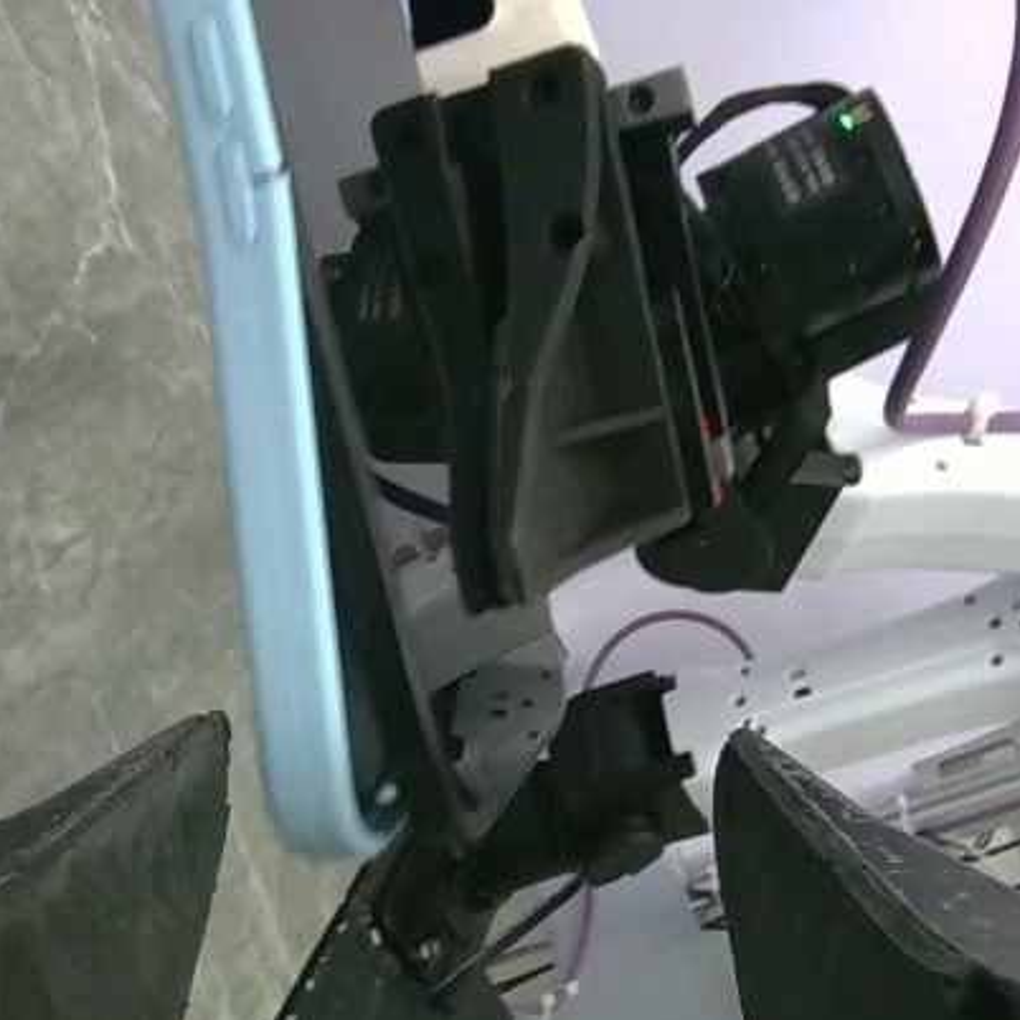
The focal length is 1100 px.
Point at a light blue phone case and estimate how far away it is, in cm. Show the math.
Location: (282, 496)
Endpoints: (224, 434), (317, 420)
Size in pixels = sqrt((317 - 224)^2 + (434 - 420)^2) = 94 px
Actual size ≈ 1.2 cm
Distance = focal length * actual size / size in pixels = 1100 * 1.2 / 94 = 14.0 cm
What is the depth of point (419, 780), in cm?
15.3
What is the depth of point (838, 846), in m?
0.099
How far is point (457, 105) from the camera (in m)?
0.228
